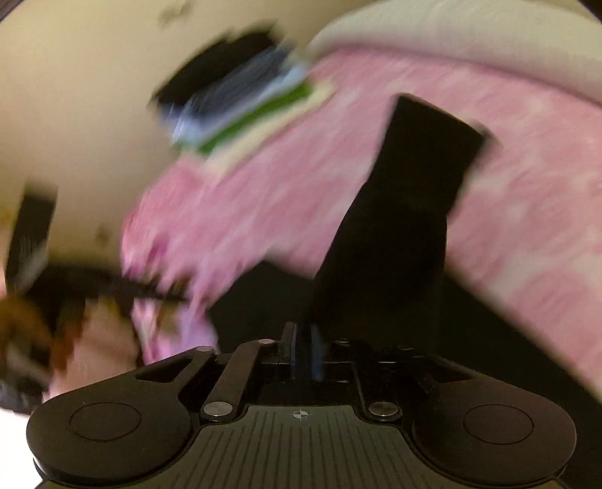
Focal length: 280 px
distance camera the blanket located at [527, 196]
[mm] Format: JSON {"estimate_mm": 191}
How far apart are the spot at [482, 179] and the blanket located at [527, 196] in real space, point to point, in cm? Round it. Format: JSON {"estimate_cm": 5}
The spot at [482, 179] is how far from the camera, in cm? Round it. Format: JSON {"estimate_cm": 22}
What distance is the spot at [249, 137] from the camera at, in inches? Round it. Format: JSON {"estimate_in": 16}
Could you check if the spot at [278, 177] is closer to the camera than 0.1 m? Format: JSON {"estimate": false}
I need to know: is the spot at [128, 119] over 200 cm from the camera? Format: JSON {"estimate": false}
